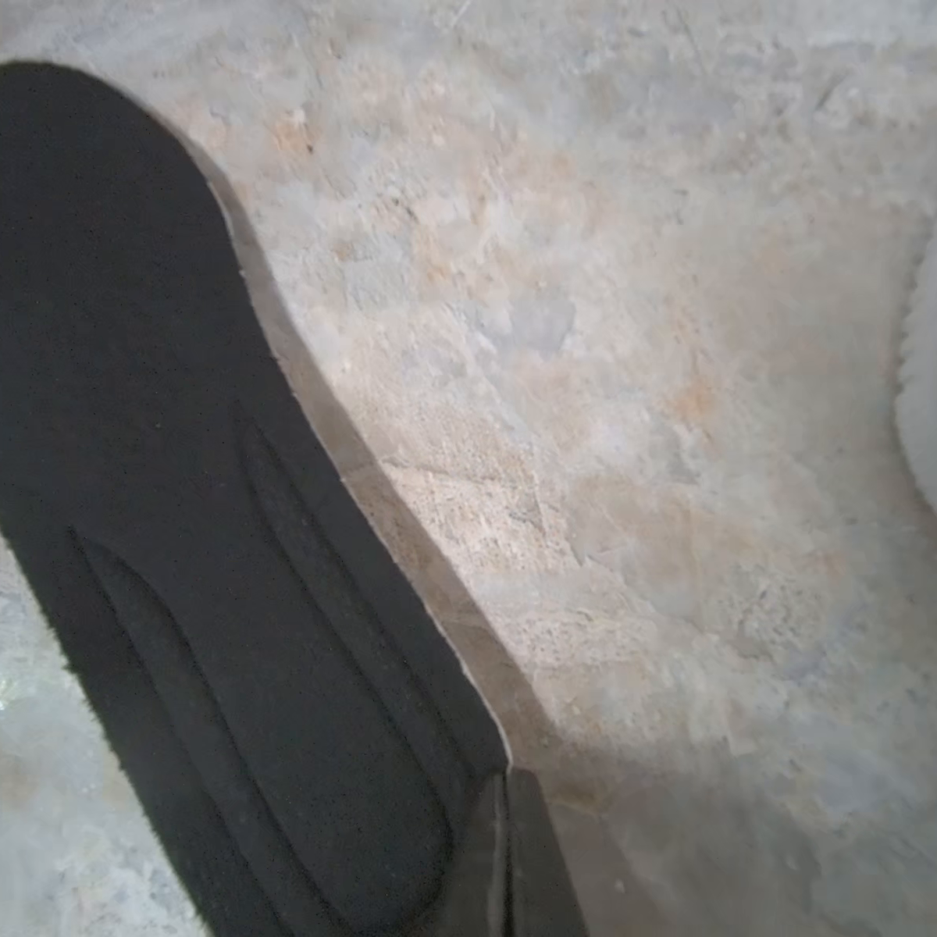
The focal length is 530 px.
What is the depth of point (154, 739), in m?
0.111
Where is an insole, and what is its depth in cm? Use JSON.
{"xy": [168, 454], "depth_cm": 12.0}
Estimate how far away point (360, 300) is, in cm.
12.6
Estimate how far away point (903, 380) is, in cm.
10.2
